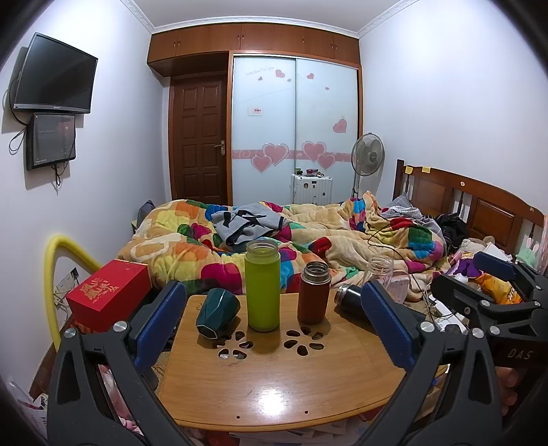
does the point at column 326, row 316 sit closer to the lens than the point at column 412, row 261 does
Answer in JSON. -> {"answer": true}
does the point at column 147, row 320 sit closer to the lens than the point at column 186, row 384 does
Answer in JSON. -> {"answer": true}
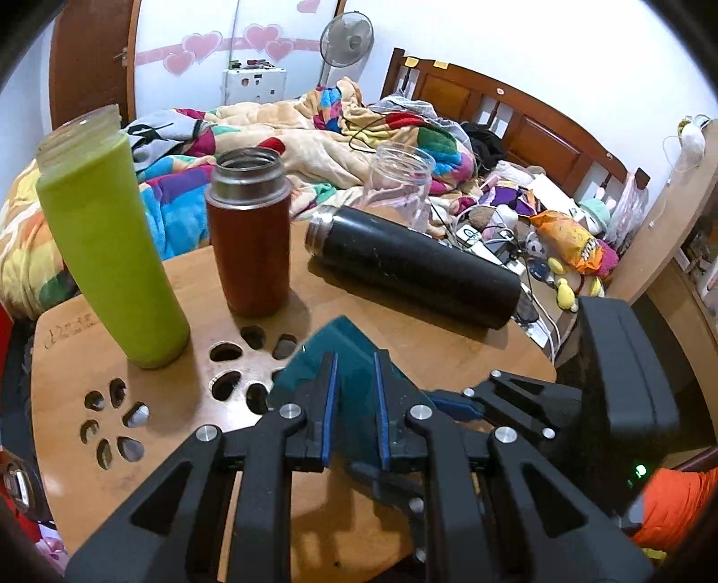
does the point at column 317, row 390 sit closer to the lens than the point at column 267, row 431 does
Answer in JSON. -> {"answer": false}
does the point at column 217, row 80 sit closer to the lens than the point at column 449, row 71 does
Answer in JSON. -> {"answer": false}
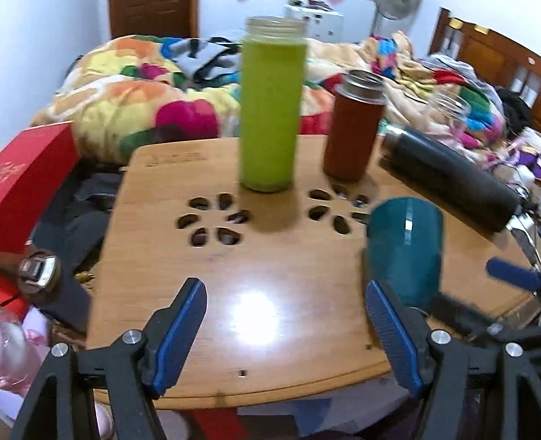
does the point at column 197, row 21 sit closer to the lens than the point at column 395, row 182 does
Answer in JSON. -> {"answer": false}
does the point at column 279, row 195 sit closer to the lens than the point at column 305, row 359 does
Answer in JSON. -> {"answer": false}
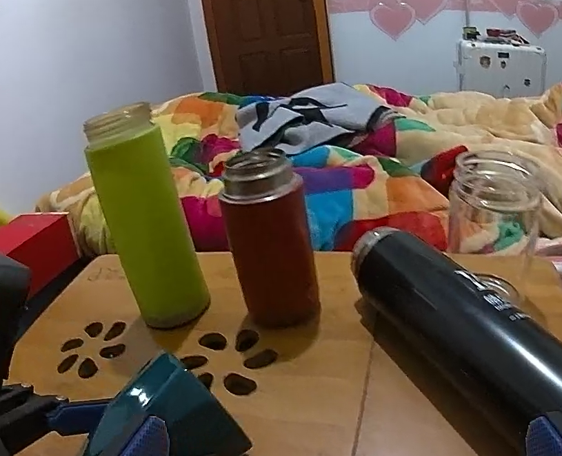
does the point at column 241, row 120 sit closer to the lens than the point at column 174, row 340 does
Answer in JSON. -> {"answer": false}
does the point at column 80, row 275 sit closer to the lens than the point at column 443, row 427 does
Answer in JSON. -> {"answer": false}
